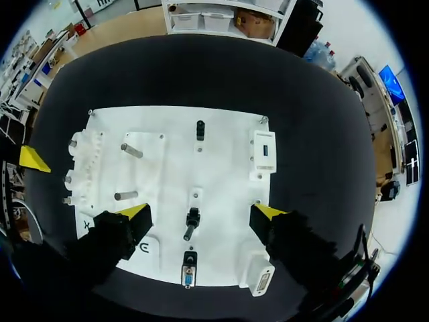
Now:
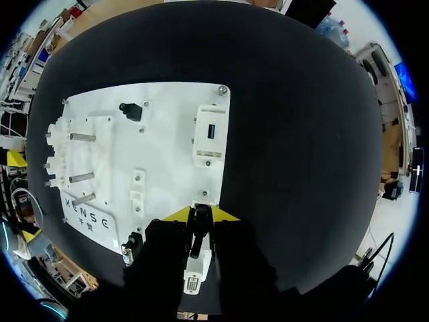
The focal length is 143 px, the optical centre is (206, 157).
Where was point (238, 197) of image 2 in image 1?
[279, 203]
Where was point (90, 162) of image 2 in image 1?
[132, 180]
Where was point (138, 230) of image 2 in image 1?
[191, 249]
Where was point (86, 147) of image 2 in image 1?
[127, 163]
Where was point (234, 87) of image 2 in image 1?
[269, 117]
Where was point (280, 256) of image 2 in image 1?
hidden
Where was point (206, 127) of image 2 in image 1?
[262, 147]
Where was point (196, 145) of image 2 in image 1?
[255, 162]
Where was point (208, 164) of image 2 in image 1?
[260, 177]
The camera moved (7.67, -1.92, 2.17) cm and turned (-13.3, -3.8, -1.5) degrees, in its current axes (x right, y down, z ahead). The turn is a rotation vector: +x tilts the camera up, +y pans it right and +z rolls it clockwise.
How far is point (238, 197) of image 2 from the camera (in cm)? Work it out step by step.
Match in image 1: (279, 203)
Lens distortion: too large to triangulate
Estimated depth ≈ 15.5 cm
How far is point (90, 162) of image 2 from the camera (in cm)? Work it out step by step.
Match in image 1: (132, 180)
Lens distortion: too large to triangulate
Estimated depth ≈ 14.8 cm
